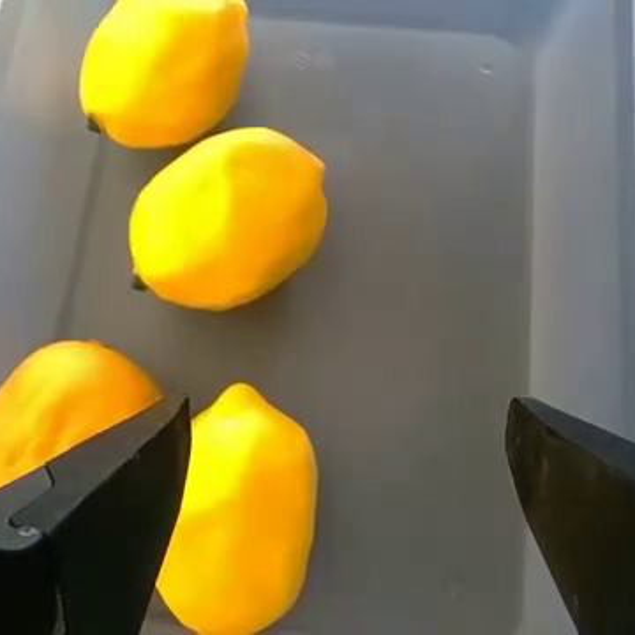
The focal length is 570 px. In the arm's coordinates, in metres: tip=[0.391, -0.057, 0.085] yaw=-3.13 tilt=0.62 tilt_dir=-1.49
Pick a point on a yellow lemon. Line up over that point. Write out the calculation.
Yellow lemon: at (231, 209)
Spot straight below the gripper: (345, 450)
Error right in the image ~ -0.032 m
Error up in the image ~ 0.066 m
Image right, in the arm's axes = (cos(yaw), sin(yaw)) = (cos(-3.13), sin(-3.13)) = (-1.000, -0.012)
Image up, in the arm's axes = (-sin(yaw), cos(yaw)) = (0.012, -1.000)
Move = error right * image right + error up * image up = -0.032 * (-1.000, -0.012) + 0.066 * (0.012, -1.000) = (0.033, -0.066) m
New position = tip + move = (0.391, -0.057) + (0.033, -0.066) = (0.424, -0.123) m
Distance to move = sqrt(0.033**2 + (-0.066)**2) = 0.074 m
Lined up before the move (within 0.02 m)? 0.074 >= 0.02, so no
